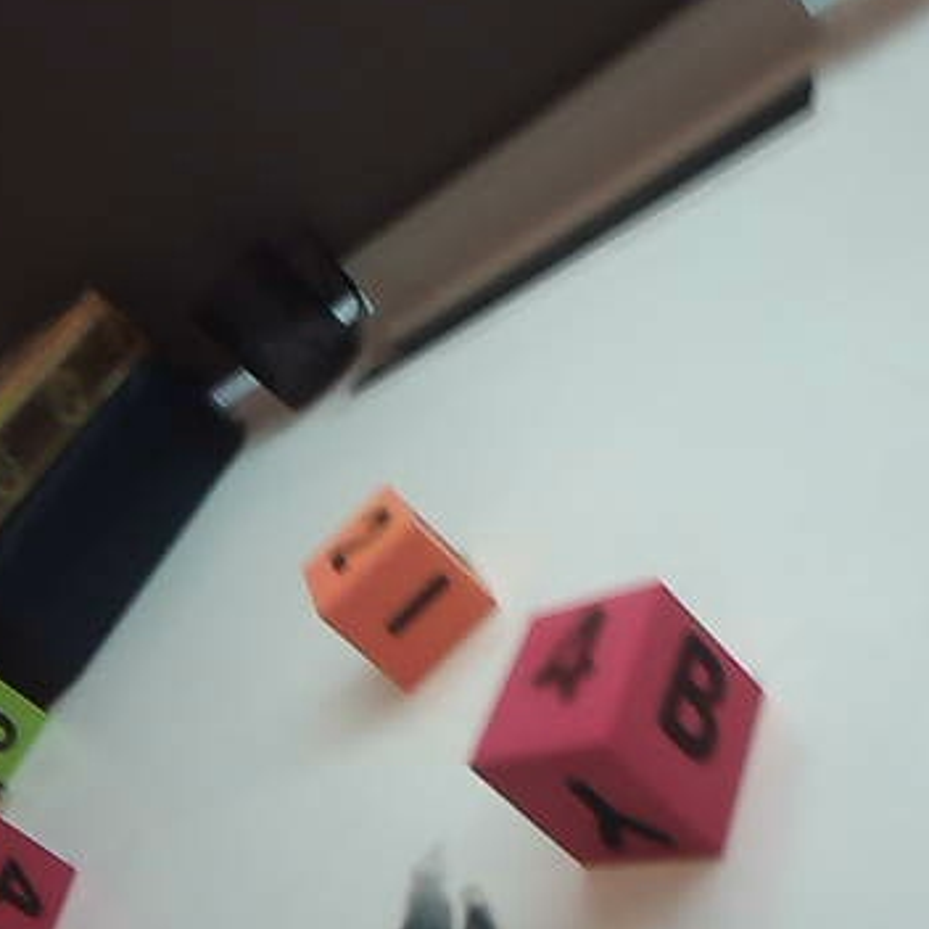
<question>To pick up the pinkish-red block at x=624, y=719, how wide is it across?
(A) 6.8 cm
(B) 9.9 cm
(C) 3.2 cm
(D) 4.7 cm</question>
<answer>A</answer>
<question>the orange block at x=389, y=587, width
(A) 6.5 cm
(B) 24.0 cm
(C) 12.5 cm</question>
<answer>A</answer>
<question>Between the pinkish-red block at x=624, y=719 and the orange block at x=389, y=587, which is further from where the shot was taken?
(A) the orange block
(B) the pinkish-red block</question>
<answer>A</answer>
